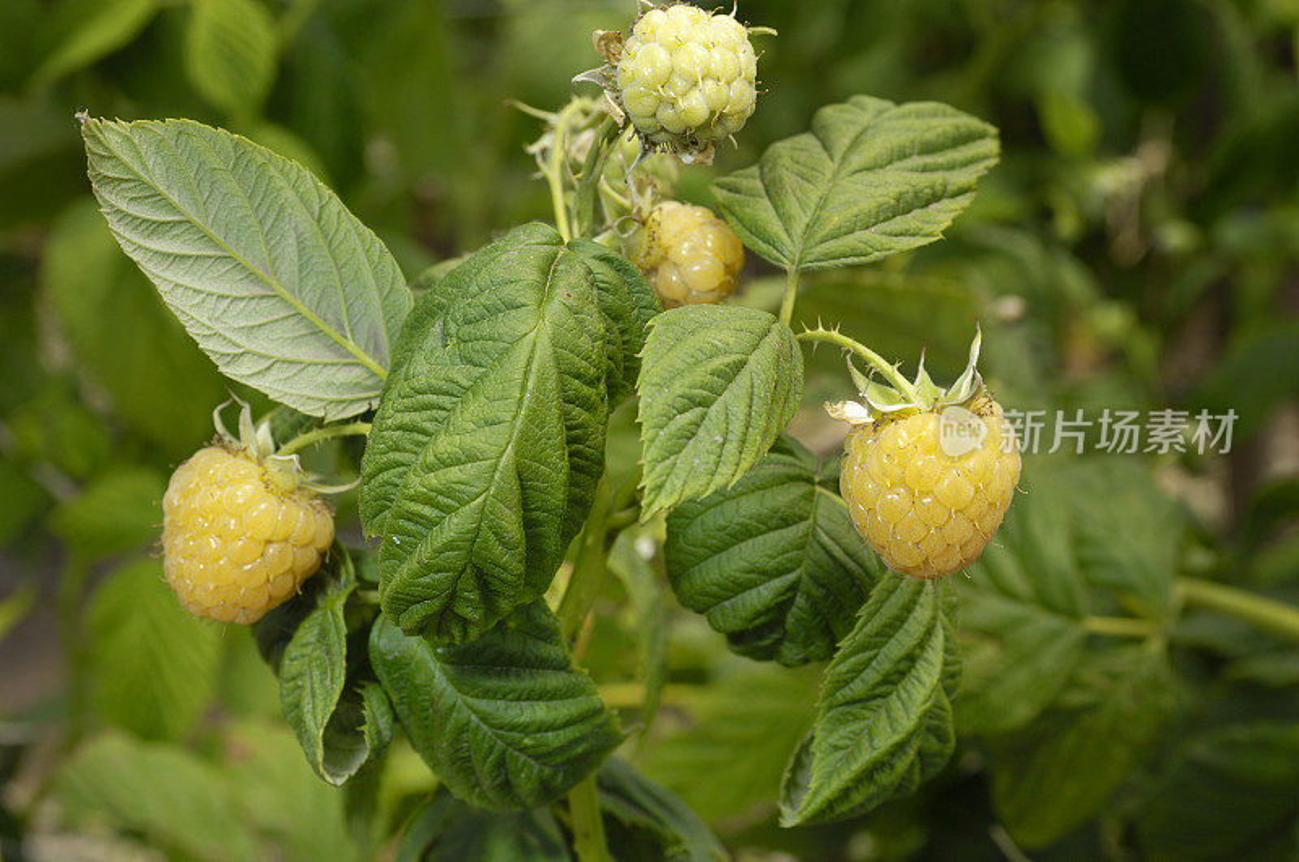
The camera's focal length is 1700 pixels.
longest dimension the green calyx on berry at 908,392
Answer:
19 millimetres.
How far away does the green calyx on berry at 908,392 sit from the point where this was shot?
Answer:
196 millimetres.
